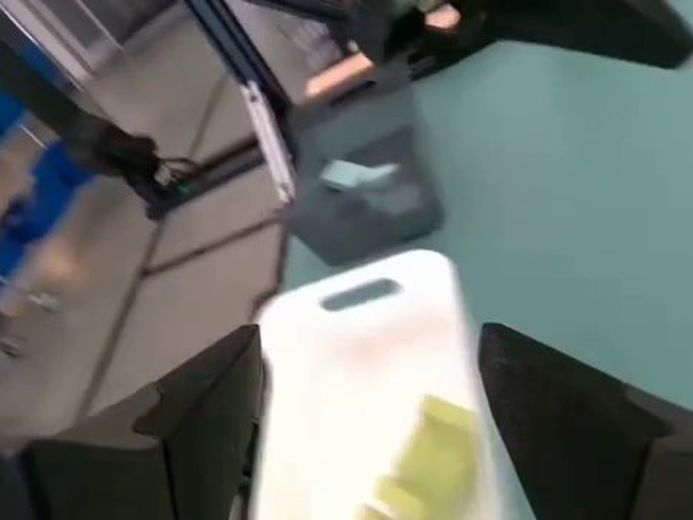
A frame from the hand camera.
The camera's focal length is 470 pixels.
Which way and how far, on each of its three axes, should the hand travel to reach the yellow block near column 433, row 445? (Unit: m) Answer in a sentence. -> Relative to the gripper's fingertips, the yellow block near column 433, row 445 is positioned 0.06 m to the right, 0.15 m down and 0.13 m forward.
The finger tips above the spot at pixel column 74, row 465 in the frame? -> Yes.
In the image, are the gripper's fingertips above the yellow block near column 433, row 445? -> Yes.
